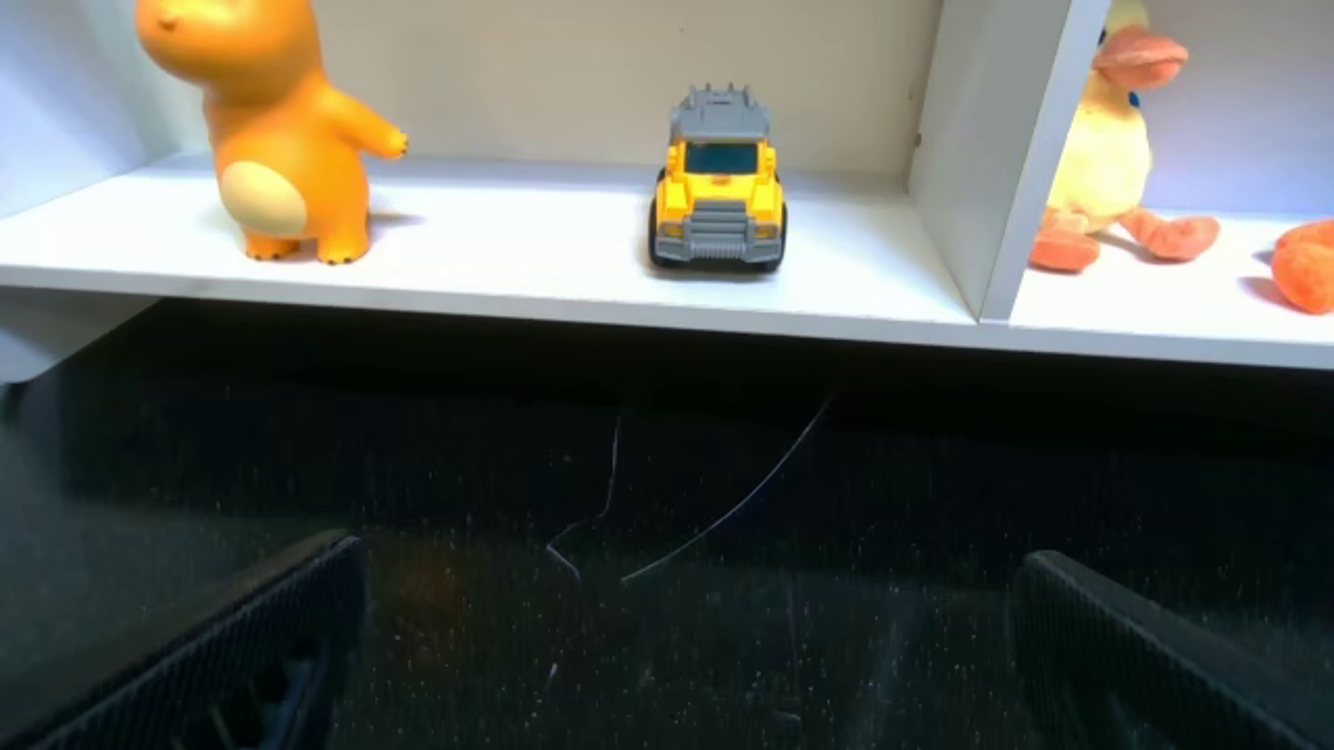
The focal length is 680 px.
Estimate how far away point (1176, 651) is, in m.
0.068
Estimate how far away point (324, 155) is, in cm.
30.7
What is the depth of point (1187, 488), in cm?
32.8
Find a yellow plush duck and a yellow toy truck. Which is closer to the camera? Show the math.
Yellow plush duck: at (1105, 167), depth ≈ 32.1 cm
Yellow toy truck: at (720, 209), depth ≈ 29.0 cm
Compare the depths: 29.0 < 32.1
Closer to the camera: yellow toy truck
